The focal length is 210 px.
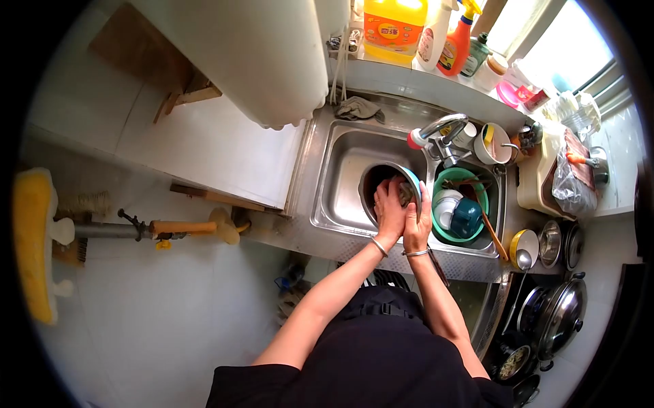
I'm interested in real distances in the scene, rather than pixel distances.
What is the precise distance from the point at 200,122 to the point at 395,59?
1.720ft

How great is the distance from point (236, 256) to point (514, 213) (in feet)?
3.385

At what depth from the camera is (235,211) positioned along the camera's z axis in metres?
0.627

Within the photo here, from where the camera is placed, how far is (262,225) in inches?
28.83

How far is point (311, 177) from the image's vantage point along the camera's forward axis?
2.184 feet

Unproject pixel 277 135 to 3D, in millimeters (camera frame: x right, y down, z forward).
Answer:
(-143, -188, 502)

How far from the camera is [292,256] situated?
135.2 cm

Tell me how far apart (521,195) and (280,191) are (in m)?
0.849

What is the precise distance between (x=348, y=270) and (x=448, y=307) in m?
0.220

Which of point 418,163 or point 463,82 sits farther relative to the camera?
point 418,163

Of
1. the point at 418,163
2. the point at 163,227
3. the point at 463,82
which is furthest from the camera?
the point at 418,163

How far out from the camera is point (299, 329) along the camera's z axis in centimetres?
29.8

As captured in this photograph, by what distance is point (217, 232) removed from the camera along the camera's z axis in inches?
15.58

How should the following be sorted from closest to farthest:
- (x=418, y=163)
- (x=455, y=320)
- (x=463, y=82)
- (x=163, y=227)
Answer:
(x=163, y=227) → (x=455, y=320) → (x=463, y=82) → (x=418, y=163)

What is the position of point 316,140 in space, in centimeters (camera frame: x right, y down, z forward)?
(-5.7, -22.9, 67.6)

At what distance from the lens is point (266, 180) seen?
492 mm

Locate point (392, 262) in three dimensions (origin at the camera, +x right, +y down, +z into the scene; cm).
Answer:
(18.1, 16.5, 61.2)

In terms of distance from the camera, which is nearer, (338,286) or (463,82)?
(338,286)

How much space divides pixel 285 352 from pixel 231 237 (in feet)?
0.948

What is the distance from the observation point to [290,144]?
0.555 m

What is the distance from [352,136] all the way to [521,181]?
0.686 metres

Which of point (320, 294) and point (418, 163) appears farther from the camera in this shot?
point (418, 163)

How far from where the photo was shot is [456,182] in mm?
745
